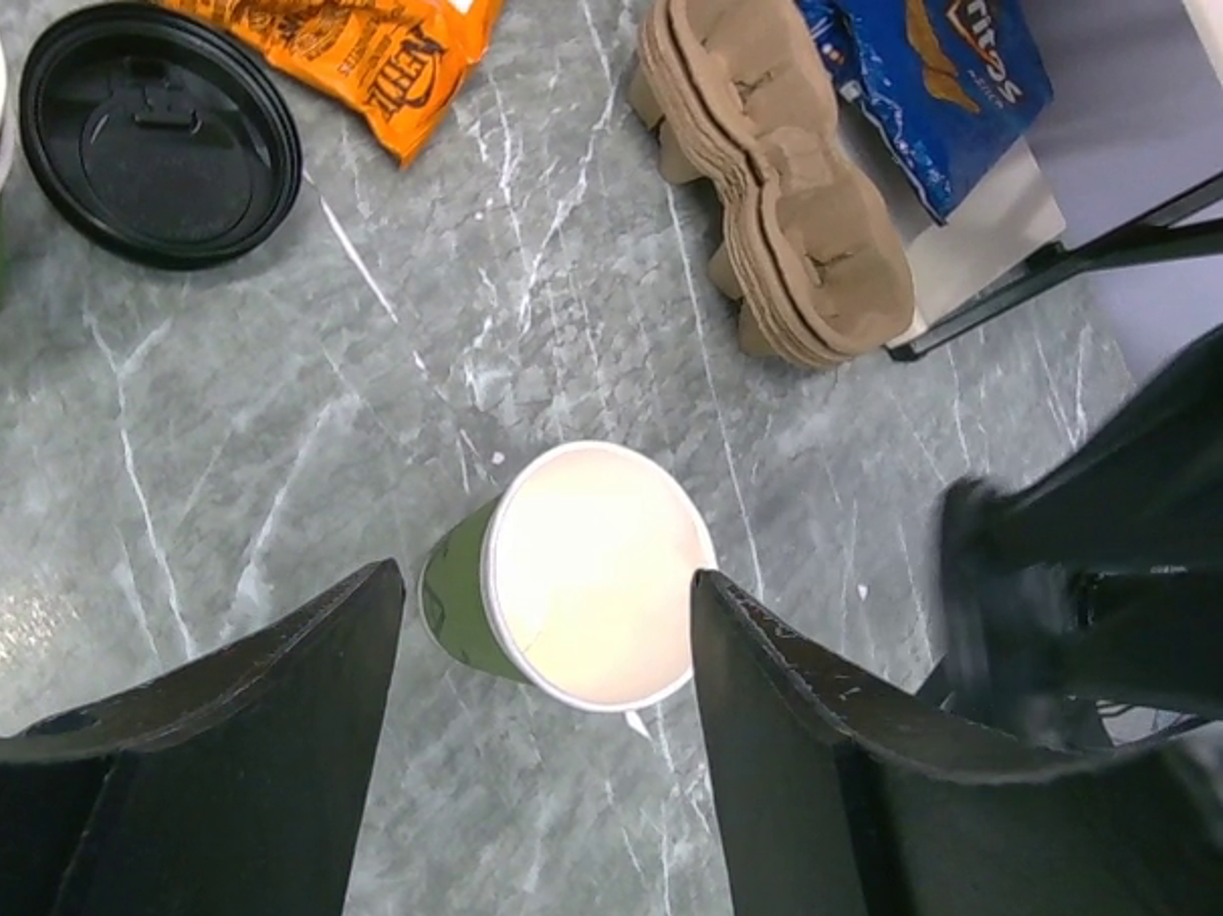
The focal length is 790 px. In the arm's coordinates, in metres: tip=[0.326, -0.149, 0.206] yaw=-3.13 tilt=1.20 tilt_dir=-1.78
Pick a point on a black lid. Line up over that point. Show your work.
Black lid: at (158, 130)
Going straight down, the gripper lands at: (323, 642)
Error right in the image ≈ -0.085 m
Error up in the image ≈ 0.183 m
Image right, in the arm's axes = (cos(yaw), sin(yaw)) = (cos(-3.13), sin(-3.13)) = (-1.000, -0.012)
Image up, in the arm's axes = (-sin(yaw), cos(yaw)) = (0.012, -1.000)
Move = error right · image right + error up · image up = -0.085 · (-1.000, -0.012) + 0.183 · (0.012, -1.000) = (0.087, -0.182) m
Goal = tip + move = (0.326, -0.149) + (0.087, -0.182) = (0.413, -0.331) m
Distance to move = √(0.087² + (-0.182)²) = 0.202 m
Lined up before moving (within 0.02 m)? 0.202 ≥ 0.02, so no
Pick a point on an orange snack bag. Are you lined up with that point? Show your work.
Orange snack bag: at (396, 59)
Going straight down, the gripper lands at: (323, 642)
Error right in the image ≈ 0.002 m
Error up in the image ≈ 0.259 m
Image right, in the arm's axes = (cos(yaw), sin(yaw)) = (cos(-3.13), sin(-3.13)) = (-1.000, -0.012)
Image up, in the arm's axes = (-sin(yaw), cos(yaw)) = (0.012, -1.000)
Move = error right · image right + error up · image up = 0.002 · (-1.000, -0.012) + 0.259 · (0.012, -1.000) = (0.001, -0.259) m
Goal = tip + move = (0.326, -0.149) + (0.001, -0.259) = (0.327, -0.408) m
Distance to move = √(0.001² + (-0.259)²) = 0.259 m
Lined up (within 0.02 m)? 0.259 ≥ 0.02, so no
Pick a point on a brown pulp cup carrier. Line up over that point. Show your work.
Brown pulp cup carrier: at (794, 210)
Going straight down, the gripper lands at: (323, 642)
Error right in the image ≈ 0.217 m
Error up in the image ≈ 0.239 m
Image right, in the arm's axes = (cos(yaw), sin(yaw)) = (cos(-3.13), sin(-3.13)) = (-1.000, -0.012)
Image up, in the arm's axes = (-sin(yaw), cos(yaw)) = (0.012, -1.000)
Move = error right · image right + error up · image up = 0.217 · (-1.000, -0.012) + 0.239 · (0.012, -1.000) = (-0.214, -0.242) m
Goal = tip + move = (0.326, -0.149) + (-0.214, -0.242) = (0.112, -0.391) m
Distance to move = √((-0.214)² + (-0.242)²) = 0.323 m
Lined up before moving (within 0.02 m)? 0.323 ≥ 0.02, so no
